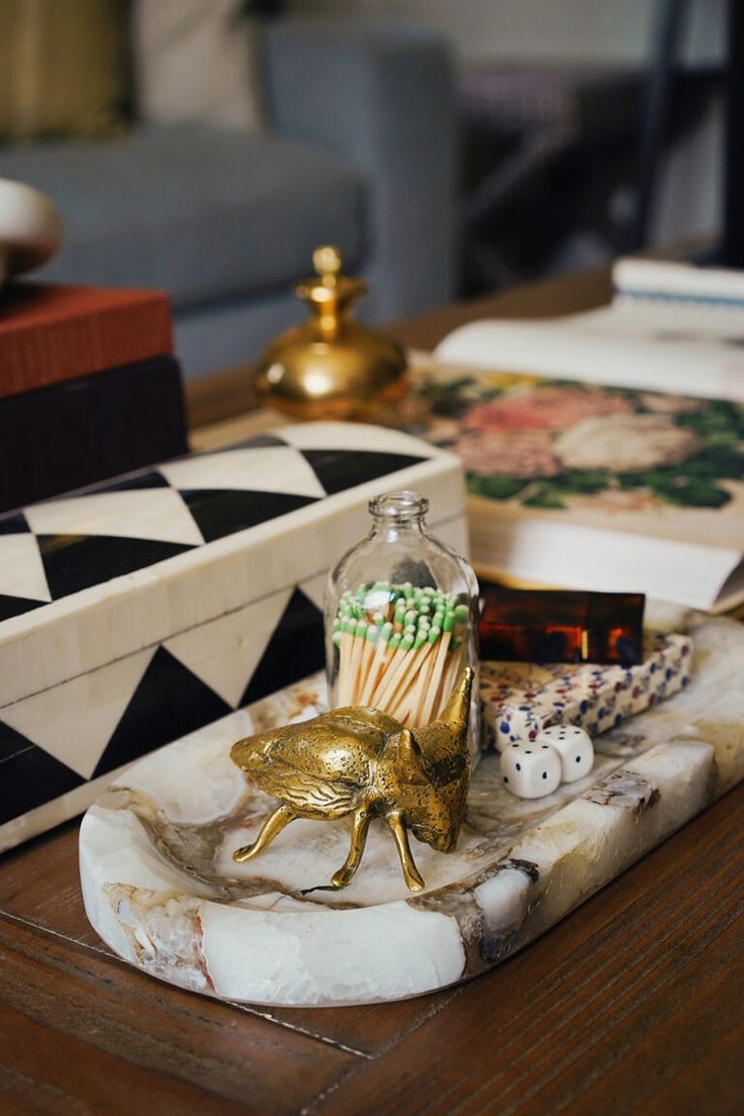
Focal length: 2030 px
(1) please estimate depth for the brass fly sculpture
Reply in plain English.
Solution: From the viewpoint of this photo, the brass fly sculpture is 609 mm away.
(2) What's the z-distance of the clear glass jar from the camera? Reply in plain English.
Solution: The camera sees the clear glass jar at a depth of 660 mm.
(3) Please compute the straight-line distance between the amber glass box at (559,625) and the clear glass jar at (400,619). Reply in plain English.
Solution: The actual distance between the amber glass box at (559,625) and the clear glass jar at (400,619) is close to 75 mm.
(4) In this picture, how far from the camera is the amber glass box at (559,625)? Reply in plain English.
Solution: The distance between the camera and the amber glass box at (559,625) comes out to 710 mm.
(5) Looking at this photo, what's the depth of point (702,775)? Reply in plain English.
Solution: Judging by eye, point (702,775) is 662 mm from the camera.
